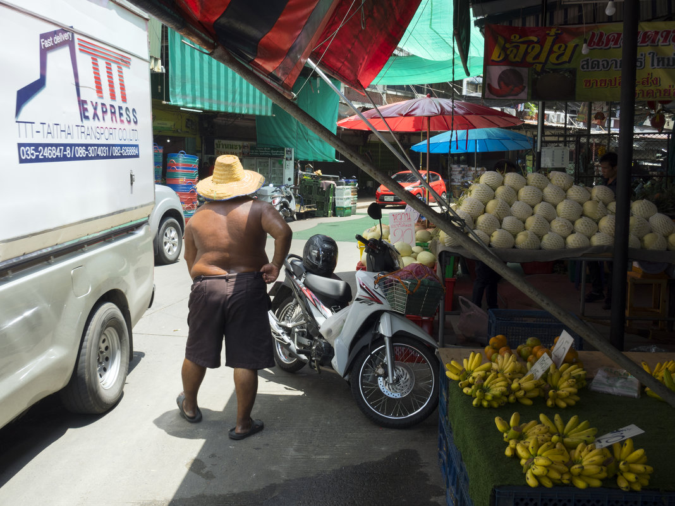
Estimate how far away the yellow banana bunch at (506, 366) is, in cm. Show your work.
Endpoints: (491, 369), (526, 369)
Real span ≈ 18.4 cm
Apparent span = 526 - 491 = 35 px
Focal length ≈ 570 px
Depth = focal length * real span / apparent span = 570 * 18.4 / 35 = 299.7 cm
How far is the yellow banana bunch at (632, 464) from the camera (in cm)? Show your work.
Endpoints: (629, 438), (629, 490)
Real span ≈ 18.4 cm
Apparent span = 490 - 438 = 52 px
Depth = focal length * real span / apparent span = 570 * 18.4 / 52 = 201.7 cm
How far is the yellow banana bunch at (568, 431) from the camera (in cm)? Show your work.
Endpoints: (544, 424), (596, 429)
Real span ≈ 21.6 cm
Apparent span = sqrt((596 - 544)^2 + (429 - 424)^2) = 52 px
Depth = focal length * real span / apparent span = 570 * 21.6 / 52 = 236.8 cm
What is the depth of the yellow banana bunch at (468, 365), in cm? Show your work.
Endpoints: (449, 378), (489, 362)
Real span ≈ 22.8 cm
Apparent span = sqrt((489 - 449)^2 + (378 - 362)^2) = 43 px
Depth = focal length * real span / apparent span = 570 * 22.8 / 43 = 302.2 cm
